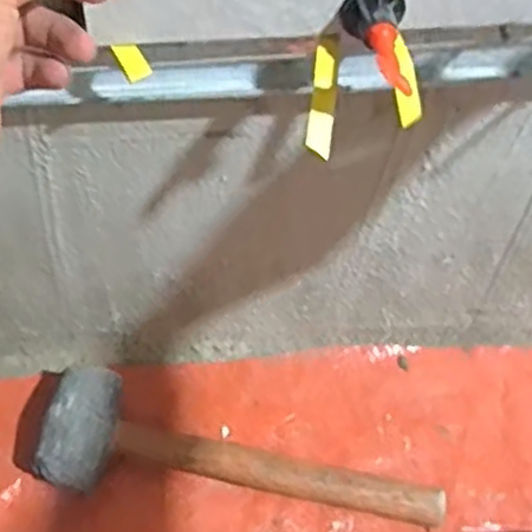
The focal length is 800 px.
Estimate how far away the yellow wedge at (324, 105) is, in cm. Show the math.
Edge pixels: (329, 34), (316, 156)
Physical size ≈ 6.5 cm
Size in pixels = √((329 − 316)² + (156 − 34)²) = 123 px
Distance from the camera = focal length × physical size ÷ size in pixels = 800 × 6.5 ÷ 123 = 42.3 cm
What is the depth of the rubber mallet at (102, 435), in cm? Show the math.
Edge pixels: (48, 398), (436, 527)
Physical size ≈ 33.4 cm
Size in pixels = √((436 − 48)² + (527 − 398)²) = 409 px
Distance from the camera = focal length × physical size ÷ size in pixels = 800 × 33.4 ÷ 409 = 65.3 cm
